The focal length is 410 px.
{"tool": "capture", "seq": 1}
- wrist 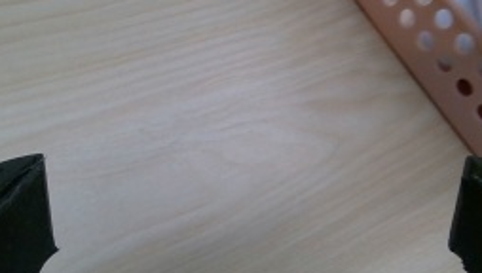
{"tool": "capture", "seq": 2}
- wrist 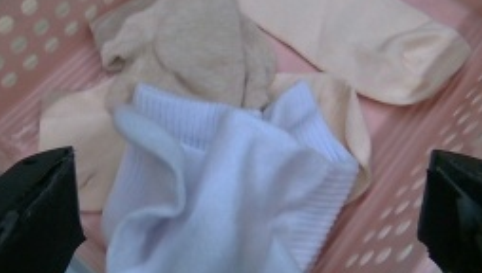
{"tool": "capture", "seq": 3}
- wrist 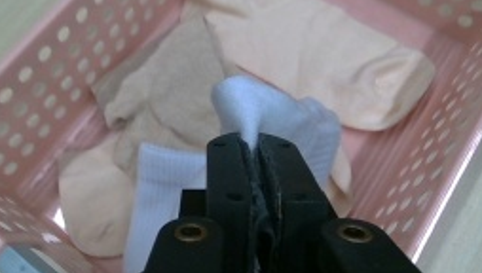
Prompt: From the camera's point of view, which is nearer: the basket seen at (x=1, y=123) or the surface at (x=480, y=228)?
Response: the basket seen at (x=1, y=123)

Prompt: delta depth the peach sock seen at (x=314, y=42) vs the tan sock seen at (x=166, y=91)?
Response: 4.4 centimetres

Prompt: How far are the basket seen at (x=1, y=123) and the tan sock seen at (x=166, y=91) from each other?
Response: 9.5 centimetres

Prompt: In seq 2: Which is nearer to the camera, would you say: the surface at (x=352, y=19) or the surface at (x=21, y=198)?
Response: the surface at (x=21, y=198)

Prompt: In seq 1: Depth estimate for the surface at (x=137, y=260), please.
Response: 16.5 centimetres

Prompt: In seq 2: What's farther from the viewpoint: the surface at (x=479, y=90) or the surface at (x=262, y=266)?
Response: the surface at (x=479, y=90)

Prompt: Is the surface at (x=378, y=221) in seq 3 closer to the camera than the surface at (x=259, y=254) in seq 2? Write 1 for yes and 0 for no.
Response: 0

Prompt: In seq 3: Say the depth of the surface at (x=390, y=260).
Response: 6.7 centimetres

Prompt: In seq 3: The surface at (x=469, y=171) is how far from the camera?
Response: 28.1 centimetres

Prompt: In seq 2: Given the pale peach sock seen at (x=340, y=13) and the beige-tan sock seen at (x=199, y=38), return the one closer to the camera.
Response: the beige-tan sock

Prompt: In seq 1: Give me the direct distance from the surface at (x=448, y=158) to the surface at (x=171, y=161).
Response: 13.8 centimetres

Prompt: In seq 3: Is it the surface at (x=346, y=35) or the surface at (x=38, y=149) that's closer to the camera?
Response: the surface at (x=38, y=149)

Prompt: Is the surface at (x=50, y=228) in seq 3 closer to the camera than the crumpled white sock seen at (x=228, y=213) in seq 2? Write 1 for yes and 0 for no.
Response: 0

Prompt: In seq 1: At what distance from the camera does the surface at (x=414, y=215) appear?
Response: 19.6 centimetres

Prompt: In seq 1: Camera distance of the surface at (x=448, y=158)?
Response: 21.3 centimetres

